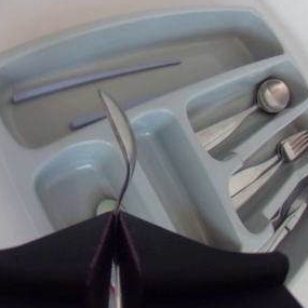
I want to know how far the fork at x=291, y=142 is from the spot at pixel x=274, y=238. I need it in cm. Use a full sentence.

In the real scene, the fork at x=291, y=142 and the spot at pixel x=274, y=238 are separated by 12.8 centimeters, point to point.

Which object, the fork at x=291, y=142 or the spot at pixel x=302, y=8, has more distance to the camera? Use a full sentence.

Of the fork at x=291, y=142 and the spot at pixel x=302, y=8, the camera is farther from the spot at pixel x=302, y=8.

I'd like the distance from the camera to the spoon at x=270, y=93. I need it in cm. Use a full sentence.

The spoon at x=270, y=93 appears at a camera distance of 28.8 centimeters.

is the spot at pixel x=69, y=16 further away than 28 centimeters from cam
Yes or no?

no

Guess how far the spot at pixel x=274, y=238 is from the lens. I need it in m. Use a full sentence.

Looking through the camera, the spot at pixel x=274, y=238 is about 0.236 meters away.

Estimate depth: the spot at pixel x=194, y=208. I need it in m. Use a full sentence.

The distance between the lens and the spot at pixel x=194, y=208 is 0.185 meters.

